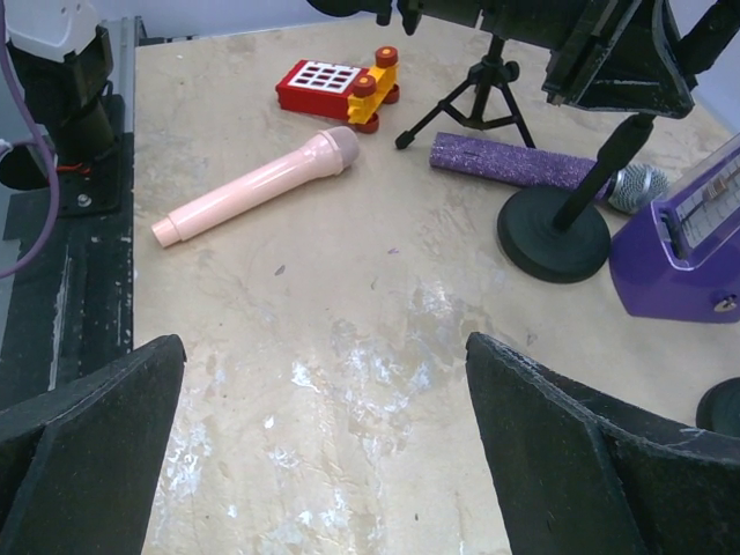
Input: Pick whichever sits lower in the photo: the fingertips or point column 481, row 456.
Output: Point column 481, row 456 is lower in the photo.
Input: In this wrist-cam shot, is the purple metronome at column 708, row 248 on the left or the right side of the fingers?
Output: Should be right.
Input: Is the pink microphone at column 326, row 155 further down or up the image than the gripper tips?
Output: The pink microphone at column 326, row 155 is further up in the image.
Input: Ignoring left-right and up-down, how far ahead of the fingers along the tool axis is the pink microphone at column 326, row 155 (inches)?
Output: About 14.7 in, forward only.
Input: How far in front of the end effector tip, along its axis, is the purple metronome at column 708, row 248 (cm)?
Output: Roughly 20.7 cm ahead of the tips.
